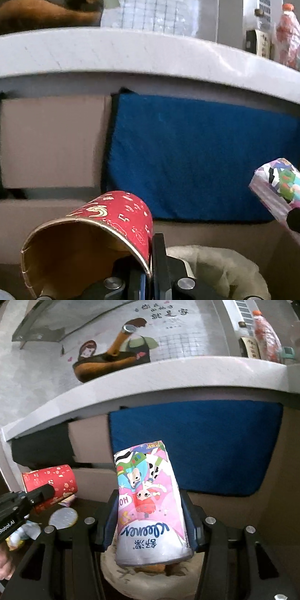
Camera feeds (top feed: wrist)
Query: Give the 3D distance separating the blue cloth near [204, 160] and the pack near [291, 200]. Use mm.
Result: 183
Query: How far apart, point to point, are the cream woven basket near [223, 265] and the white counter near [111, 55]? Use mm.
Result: 359
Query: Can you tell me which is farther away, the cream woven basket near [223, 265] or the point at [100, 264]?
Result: cream woven basket near [223, 265]
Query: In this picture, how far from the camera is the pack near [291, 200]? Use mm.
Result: 145
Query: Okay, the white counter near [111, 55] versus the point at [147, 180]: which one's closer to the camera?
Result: white counter near [111, 55]
